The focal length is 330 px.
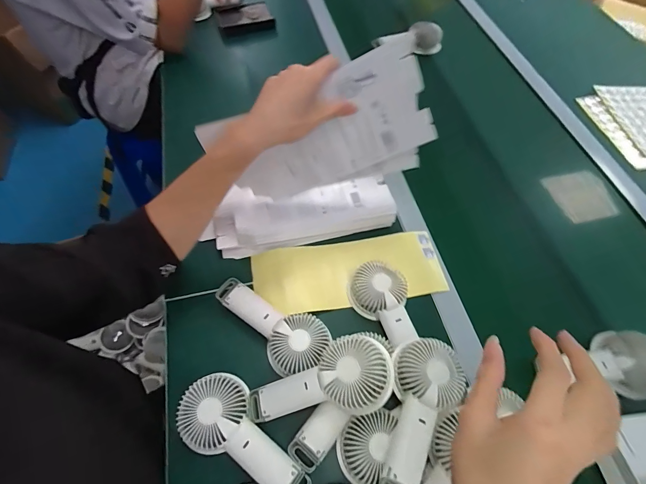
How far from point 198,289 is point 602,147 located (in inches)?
34.95

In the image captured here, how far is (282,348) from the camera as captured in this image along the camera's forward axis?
434 millimetres

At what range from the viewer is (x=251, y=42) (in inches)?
33.61

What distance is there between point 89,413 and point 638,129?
1037mm

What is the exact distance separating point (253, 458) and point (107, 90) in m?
0.96

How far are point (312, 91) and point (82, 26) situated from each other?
0.73 metres

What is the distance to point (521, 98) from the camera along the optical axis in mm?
1265

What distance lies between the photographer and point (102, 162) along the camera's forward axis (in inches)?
60.10

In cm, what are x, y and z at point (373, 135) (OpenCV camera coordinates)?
(6.9, -14.7, 45.1)

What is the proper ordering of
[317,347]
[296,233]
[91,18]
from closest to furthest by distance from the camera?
[317,347] → [296,233] → [91,18]

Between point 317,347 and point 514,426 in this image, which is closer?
point 514,426

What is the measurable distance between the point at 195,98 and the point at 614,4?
65.28 inches

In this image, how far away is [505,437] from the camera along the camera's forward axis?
8.50 inches

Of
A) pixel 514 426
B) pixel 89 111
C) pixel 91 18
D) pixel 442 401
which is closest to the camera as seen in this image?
pixel 514 426

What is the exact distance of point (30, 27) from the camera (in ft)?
2.49

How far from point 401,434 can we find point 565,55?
143.2 centimetres

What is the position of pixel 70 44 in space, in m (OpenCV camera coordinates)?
(-0.614, -0.480, 0.797)

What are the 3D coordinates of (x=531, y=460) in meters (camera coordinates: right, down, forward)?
(0.128, 0.134, 0.202)

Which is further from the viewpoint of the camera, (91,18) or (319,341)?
(91,18)

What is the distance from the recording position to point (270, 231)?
1.670ft

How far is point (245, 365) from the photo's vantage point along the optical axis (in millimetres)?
449

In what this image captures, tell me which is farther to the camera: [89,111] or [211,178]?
[89,111]

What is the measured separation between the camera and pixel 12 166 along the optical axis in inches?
56.36
